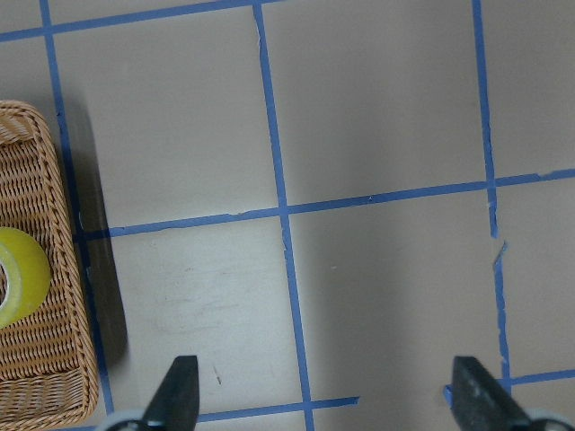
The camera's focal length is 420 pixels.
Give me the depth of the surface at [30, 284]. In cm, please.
44.8 cm
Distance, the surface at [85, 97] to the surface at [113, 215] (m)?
0.139 m
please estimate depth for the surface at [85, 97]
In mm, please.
474 mm
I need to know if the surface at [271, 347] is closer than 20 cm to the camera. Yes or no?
No
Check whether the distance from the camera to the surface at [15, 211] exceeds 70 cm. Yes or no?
No
